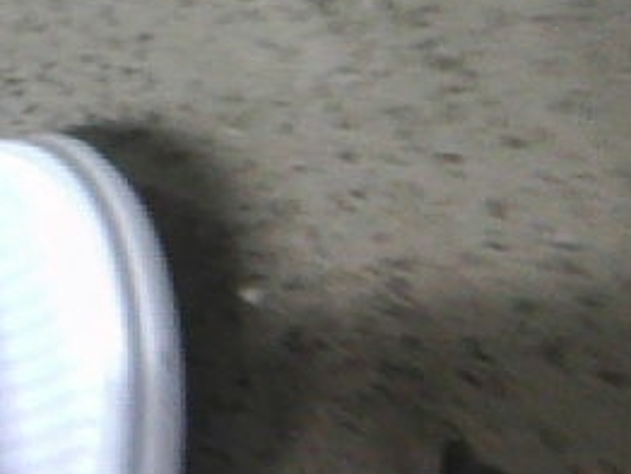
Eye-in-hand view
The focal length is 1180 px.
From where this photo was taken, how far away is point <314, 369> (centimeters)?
19.1 cm.

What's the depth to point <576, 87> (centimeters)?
18.9 cm.

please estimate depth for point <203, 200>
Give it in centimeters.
20.1 cm.

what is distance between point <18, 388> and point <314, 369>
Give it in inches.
1.9 in.

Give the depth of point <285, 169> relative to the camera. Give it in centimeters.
19.8 cm.

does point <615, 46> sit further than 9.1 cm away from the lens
Yes.

